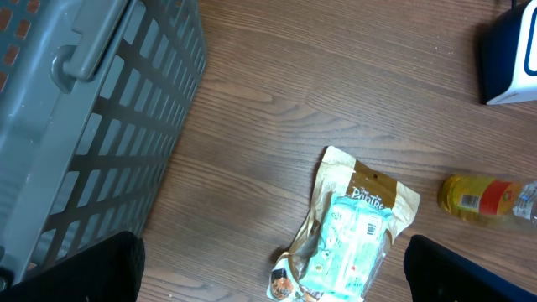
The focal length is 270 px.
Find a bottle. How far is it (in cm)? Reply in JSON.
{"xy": [492, 202], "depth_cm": 30.9}
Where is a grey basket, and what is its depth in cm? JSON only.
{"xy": [99, 82], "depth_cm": 13.9}
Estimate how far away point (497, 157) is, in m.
0.397
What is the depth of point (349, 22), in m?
0.407
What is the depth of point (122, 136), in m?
0.210
